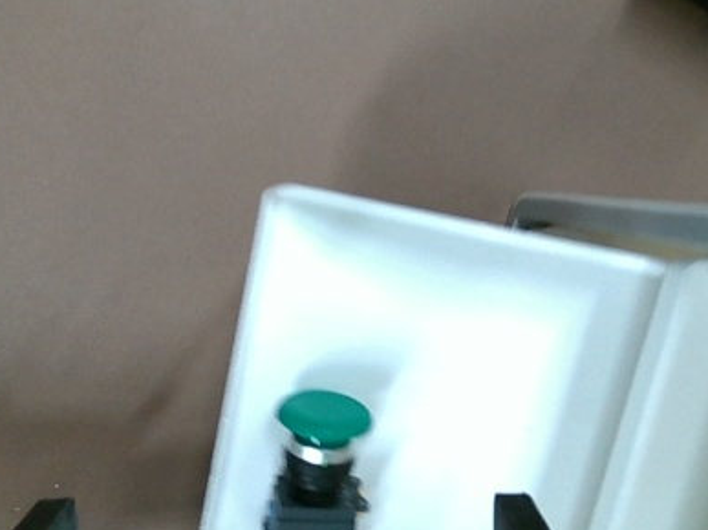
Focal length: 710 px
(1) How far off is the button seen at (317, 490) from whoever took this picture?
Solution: 0.271 metres.
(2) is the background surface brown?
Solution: Yes, the surface behind everything is a plain brown.
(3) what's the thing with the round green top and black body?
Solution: It's a push button switch.
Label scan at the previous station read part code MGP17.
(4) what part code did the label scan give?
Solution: The label scan gave part code MGP17.
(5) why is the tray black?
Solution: The tray isn't black, it's white.
